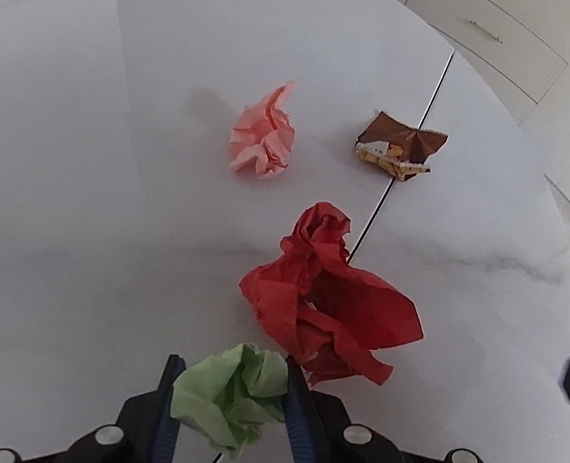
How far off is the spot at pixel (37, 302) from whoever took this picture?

133 mm

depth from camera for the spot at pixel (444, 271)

191 mm

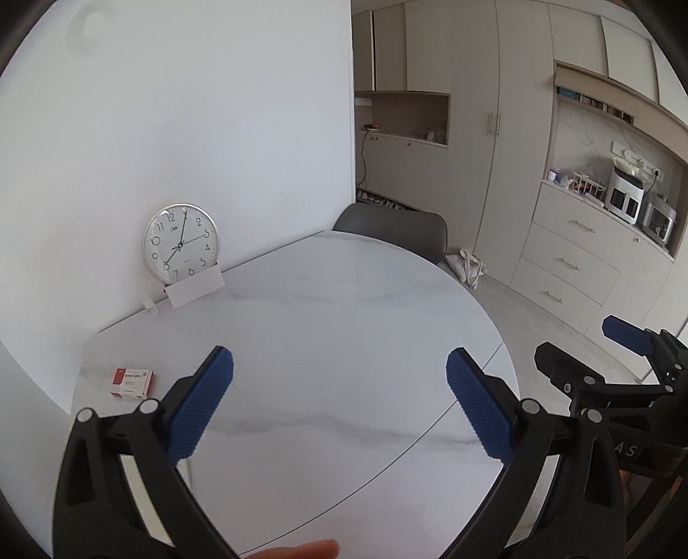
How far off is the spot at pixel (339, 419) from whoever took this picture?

469 mm

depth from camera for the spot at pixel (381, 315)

694 mm

